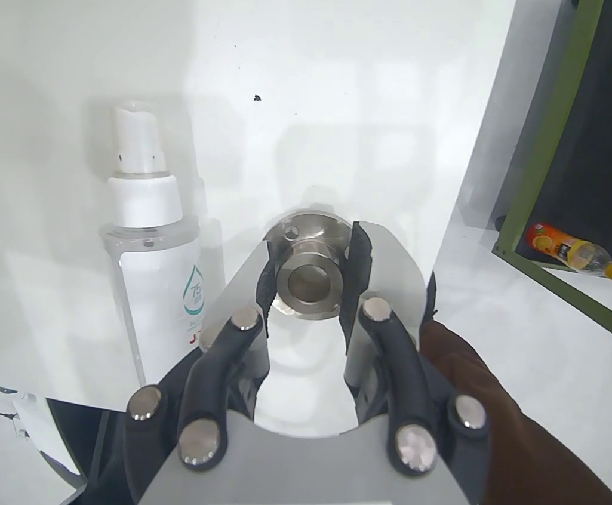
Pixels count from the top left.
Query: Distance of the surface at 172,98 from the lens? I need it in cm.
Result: 12.5 centimeters
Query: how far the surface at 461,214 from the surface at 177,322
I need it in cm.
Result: 82.2 centimeters
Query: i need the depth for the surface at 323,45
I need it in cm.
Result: 11.5 centimeters
